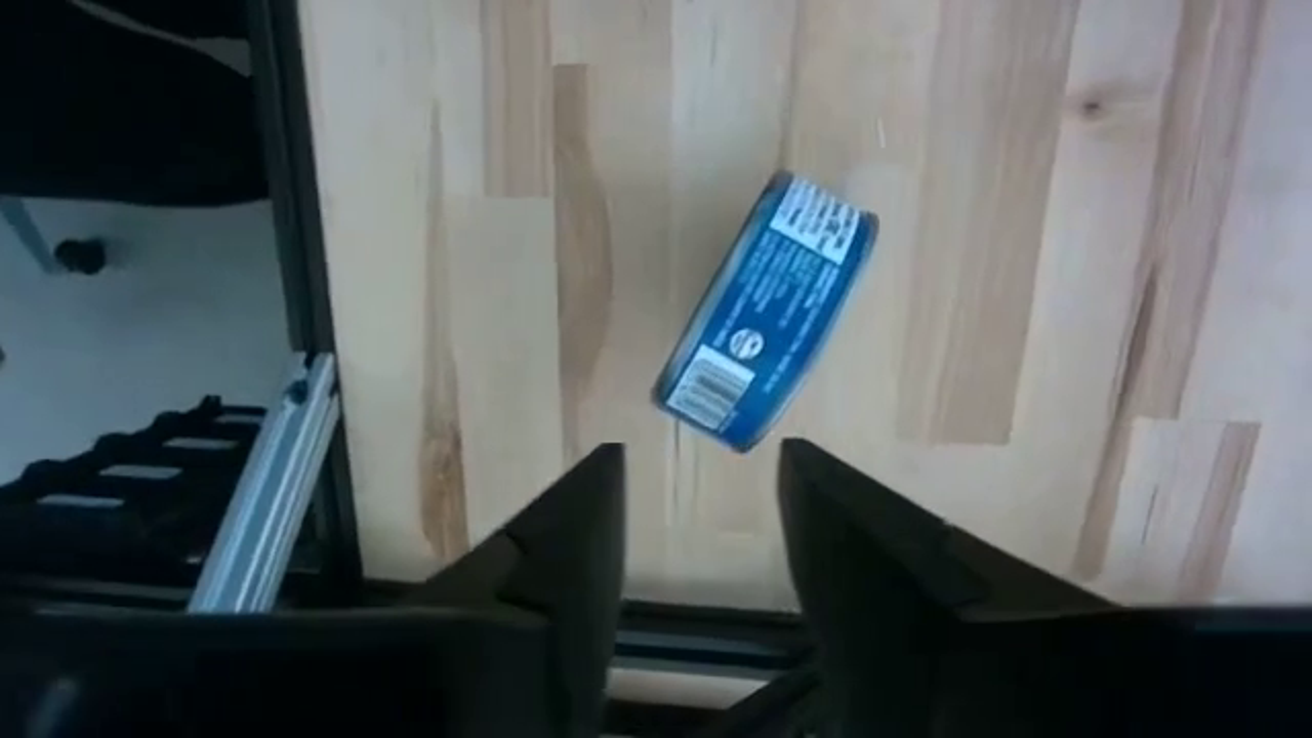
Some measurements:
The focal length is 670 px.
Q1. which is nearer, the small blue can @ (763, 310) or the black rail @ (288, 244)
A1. Going with the small blue can.

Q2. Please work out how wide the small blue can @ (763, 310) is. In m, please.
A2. I'd say 0.033 metres.

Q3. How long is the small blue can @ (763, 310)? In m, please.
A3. Roughly 0.076 metres at its longest.

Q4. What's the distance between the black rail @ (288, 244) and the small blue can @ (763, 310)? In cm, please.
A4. My estimate is 20.5 centimetres.

